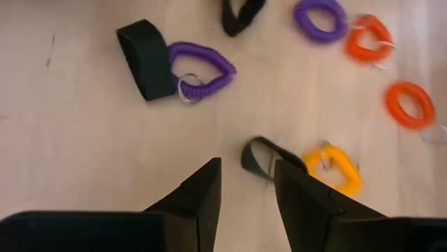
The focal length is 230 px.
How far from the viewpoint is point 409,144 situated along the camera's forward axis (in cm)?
22.3

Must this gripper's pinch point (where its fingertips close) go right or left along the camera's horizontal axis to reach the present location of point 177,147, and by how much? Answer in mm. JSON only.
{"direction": "left", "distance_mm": 46}

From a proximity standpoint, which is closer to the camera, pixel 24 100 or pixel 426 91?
pixel 24 100

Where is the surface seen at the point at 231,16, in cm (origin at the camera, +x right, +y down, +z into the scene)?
(0.5, -9.2, 18.5)

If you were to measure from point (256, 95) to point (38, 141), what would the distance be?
155 mm

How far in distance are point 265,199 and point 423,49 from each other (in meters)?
0.25

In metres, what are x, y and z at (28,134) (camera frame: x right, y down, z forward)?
(-0.128, 0.004, 0.146)

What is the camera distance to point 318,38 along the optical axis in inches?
7.90

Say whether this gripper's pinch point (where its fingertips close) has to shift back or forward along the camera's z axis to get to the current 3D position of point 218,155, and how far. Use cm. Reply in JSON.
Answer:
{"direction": "forward", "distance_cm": 5.7}

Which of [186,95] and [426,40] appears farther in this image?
[426,40]

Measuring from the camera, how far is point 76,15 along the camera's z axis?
168 mm

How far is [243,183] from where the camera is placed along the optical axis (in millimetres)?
167

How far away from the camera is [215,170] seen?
0.09 metres

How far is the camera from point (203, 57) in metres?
0.18

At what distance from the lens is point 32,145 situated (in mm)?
145

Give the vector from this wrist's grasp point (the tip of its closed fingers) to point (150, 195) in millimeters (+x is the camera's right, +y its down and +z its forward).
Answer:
(-62, 27, 46)

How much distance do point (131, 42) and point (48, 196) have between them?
11.2 cm

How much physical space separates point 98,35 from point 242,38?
0.11 metres

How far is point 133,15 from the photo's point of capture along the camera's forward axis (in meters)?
0.18

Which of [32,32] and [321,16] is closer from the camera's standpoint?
[32,32]

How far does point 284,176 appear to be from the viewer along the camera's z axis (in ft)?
0.30

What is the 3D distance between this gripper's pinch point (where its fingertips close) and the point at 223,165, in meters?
0.06

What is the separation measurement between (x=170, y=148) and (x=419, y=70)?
27.2 centimetres

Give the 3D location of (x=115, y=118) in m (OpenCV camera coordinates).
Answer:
(-0.079, -0.008, 0.163)

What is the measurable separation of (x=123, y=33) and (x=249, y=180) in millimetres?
136
